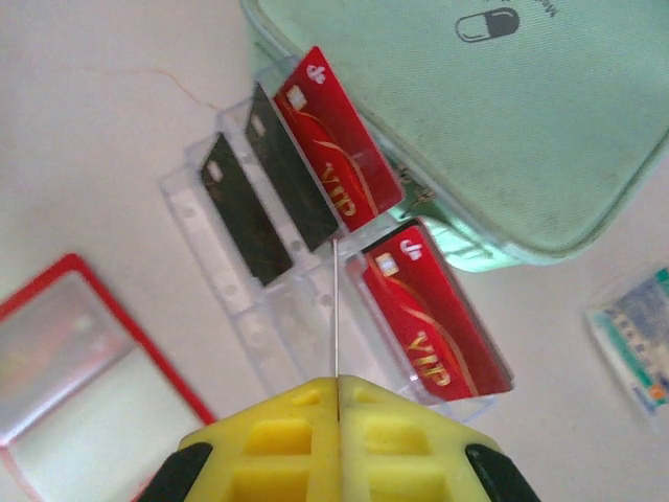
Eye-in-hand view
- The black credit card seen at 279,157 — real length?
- about 81 mm
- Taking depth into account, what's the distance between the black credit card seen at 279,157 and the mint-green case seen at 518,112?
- about 136 mm
